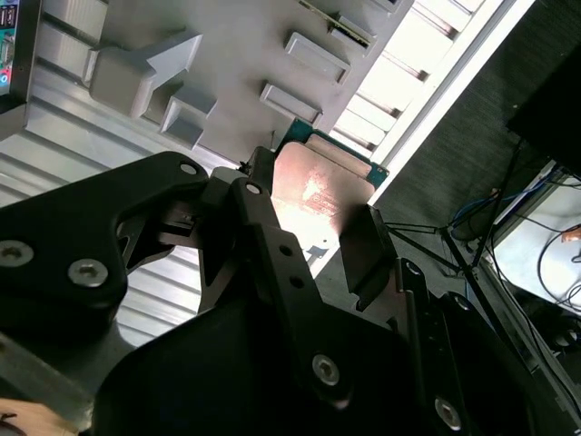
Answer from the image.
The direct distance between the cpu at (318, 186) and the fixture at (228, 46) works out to 21.8 centimeters.
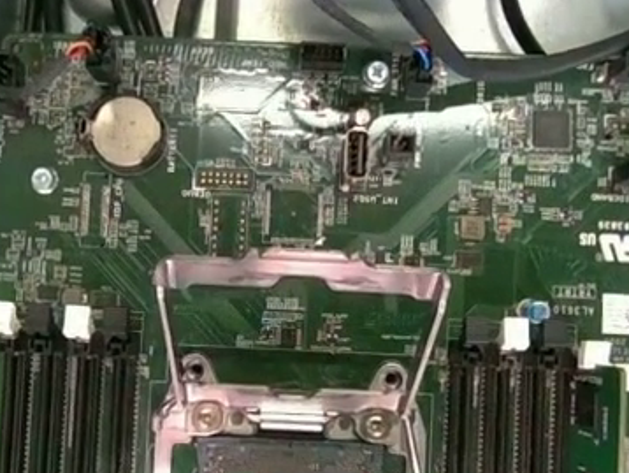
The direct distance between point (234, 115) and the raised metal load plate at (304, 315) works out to 6.2 centimeters.
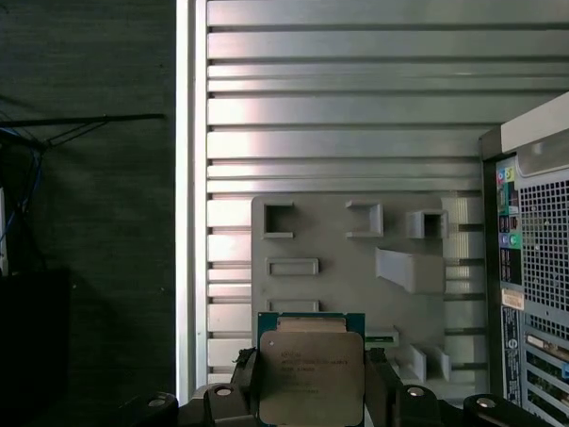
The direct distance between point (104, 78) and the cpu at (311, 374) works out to 142.2 centimeters.
